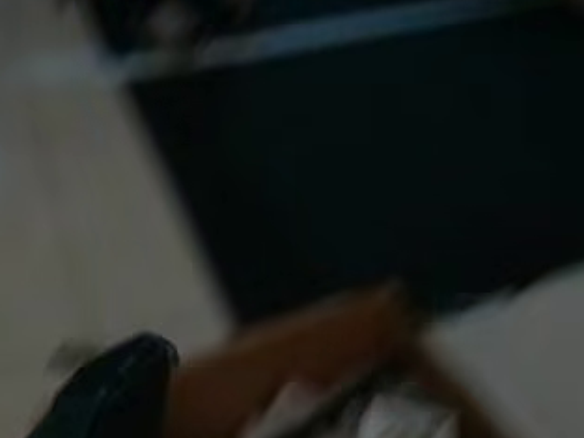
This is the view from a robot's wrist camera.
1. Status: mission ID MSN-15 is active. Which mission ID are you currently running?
The active mission ID is MSN-15.
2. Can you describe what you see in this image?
It's a dark, blurry view of what looks like an open brown box with pale and dark items in it, in front of a large black panel and a pale surface.
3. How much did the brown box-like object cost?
Can't tell from the photo
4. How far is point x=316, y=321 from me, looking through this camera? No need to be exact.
~0.90 meters
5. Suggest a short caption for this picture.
Dim, blurry view near a brown box
